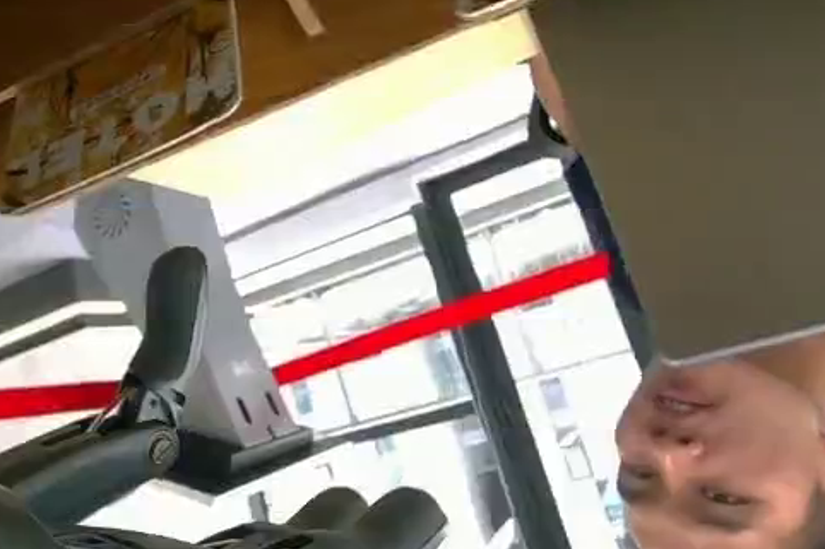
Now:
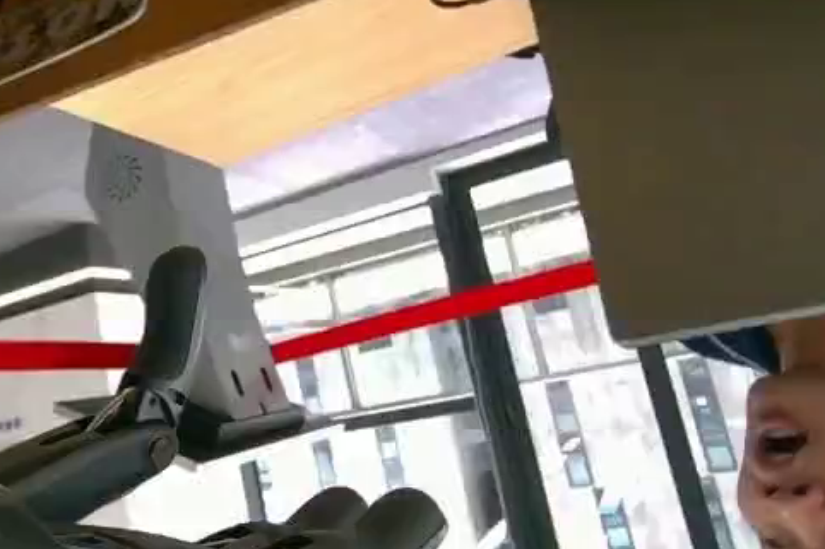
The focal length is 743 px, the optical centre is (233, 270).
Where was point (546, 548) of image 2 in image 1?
[556, 545]
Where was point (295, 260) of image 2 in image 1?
[284, 279]
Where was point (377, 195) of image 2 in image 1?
[360, 208]
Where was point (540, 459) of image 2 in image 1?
[541, 455]
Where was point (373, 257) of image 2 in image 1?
[360, 269]
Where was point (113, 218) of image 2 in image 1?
[103, 251]
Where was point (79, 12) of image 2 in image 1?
[166, 103]
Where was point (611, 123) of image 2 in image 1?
[633, 145]
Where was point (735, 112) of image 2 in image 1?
[755, 126]
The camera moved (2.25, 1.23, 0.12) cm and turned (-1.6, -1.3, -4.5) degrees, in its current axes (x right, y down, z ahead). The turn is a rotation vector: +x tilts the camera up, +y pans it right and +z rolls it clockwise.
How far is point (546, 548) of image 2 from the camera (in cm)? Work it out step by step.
In image 1: (556, 545)
Lens distortion: small
Corrected for the turn = (556, 545) rotated by (1.6, 1.3, 4.5) degrees = (551, 549)
Disparity in x = 551 − 546 = 5 px, too small to triangulate
Estimated depth ≈ 337.4 cm
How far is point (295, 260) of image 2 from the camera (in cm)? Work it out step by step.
In image 1: (284, 279)
Lens distortion: small
Corrected for the turn = (284, 279) rotated by (1.6, 1.3, 4.5) degrees = (301, 263)
Disparity in x = 301 − 295 = 6 px, too small to triangulate
Estimated depth ≈ 439.7 cm
